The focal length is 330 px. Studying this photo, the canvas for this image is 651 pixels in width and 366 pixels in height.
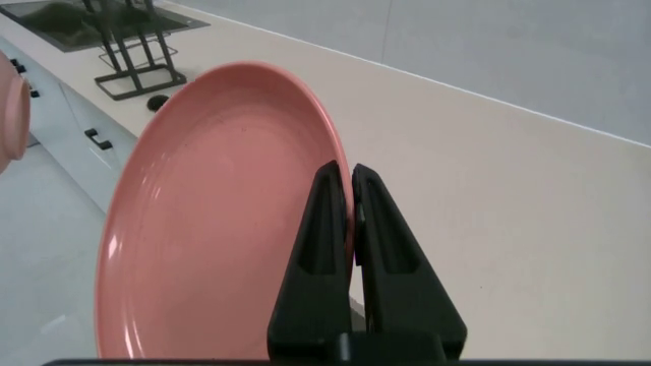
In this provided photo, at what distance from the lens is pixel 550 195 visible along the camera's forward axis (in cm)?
45.4

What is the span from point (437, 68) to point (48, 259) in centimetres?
152.5

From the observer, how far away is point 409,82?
718mm

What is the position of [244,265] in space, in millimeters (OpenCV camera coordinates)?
(-38, 37, 154)

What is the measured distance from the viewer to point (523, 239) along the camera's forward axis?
394 millimetres

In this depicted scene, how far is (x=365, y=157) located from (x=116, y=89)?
53.6 cm

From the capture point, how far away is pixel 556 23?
596mm

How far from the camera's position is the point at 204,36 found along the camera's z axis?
3.130 feet

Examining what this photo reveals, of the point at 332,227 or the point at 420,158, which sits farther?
the point at 420,158

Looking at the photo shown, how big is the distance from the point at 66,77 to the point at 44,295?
855mm

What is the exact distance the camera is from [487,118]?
609 millimetres

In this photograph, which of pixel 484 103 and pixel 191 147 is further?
pixel 484 103

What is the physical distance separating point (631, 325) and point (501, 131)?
1.123ft

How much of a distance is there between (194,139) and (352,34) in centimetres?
80.0

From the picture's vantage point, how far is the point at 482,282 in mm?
348

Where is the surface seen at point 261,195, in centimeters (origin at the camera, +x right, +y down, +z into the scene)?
(-3.0, 0.5, 15.6)

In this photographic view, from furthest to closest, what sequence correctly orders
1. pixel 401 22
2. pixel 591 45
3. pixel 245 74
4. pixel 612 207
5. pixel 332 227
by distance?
pixel 401 22
pixel 591 45
pixel 612 207
pixel 245 74
pixel 332 227

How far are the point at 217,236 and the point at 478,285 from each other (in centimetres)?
28.6

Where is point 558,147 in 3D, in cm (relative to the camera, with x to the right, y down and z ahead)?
(37.6, -6.2, 54.5)

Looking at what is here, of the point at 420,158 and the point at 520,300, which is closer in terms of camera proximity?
the point at 520,300

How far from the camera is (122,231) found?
0.642 feet

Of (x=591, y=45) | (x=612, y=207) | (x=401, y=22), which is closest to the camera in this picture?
(x=612, y=207)

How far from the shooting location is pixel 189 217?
181 mm
